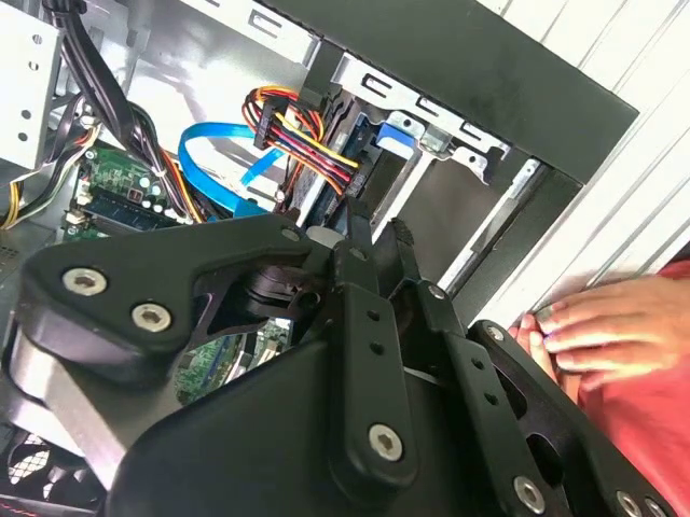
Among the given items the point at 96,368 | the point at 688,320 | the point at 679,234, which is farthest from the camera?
the point at 679,234

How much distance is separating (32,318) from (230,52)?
0.296 m

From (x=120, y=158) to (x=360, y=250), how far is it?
279 mm

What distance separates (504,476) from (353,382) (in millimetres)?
27

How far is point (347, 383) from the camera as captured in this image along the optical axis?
0.070 m

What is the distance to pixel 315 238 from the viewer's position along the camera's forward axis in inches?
4.94

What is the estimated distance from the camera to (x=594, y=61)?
0.333 meters

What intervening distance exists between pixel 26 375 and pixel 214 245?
40 mm

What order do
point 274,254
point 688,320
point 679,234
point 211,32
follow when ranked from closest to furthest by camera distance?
point 274,254
point 211,32
point 688,320
point 679,234

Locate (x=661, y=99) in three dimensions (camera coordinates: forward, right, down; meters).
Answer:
(0.350, 0.264, -0.130)

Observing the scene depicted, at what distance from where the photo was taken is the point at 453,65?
163 mm

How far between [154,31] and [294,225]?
267mm

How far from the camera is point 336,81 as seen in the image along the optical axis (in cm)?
16.8

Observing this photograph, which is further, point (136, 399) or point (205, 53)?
point (205, 53)

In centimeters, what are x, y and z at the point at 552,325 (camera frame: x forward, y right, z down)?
(43.4, 21.4, 7.1)

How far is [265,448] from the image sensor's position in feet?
0.201

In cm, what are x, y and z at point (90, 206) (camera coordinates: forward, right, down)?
(32.6, -19.4, -3.9)

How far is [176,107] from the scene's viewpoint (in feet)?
1.075

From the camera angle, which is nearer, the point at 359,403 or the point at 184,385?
the point at 359,403

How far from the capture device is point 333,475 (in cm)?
6.1

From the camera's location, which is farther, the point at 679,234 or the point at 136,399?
the point at 679,234

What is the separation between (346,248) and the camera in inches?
4.85

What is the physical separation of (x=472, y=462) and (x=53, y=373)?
69mm
